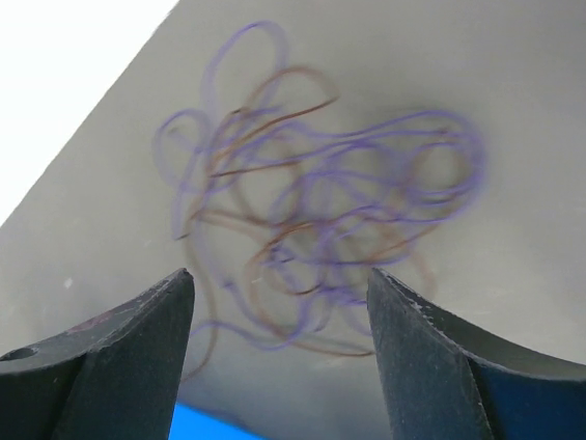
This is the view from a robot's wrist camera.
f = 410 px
> Is pixel 469,98 more than 50 cm from where the picture was taken?
A) No
B) Yes
A
> Is pixel 22,124 more distant from the camera than 20 cm?
A) No
B) Yes
B
> depth check: pixel 583,152 vs pixel 434,338, which is farther
A) pixel 434,338
B) pixel 583,152
B
